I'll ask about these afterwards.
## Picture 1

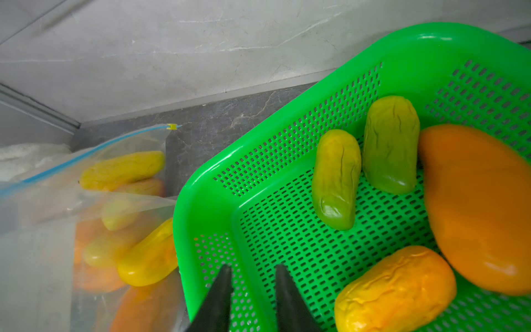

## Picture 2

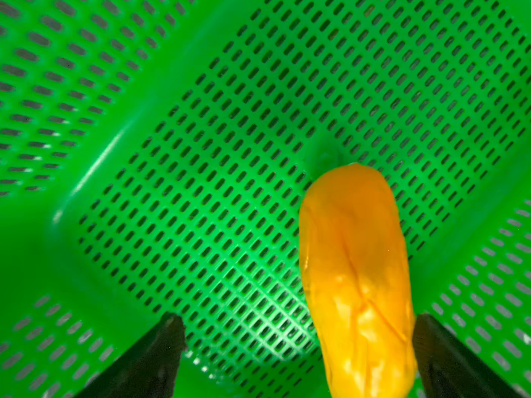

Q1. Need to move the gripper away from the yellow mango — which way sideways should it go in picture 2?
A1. left

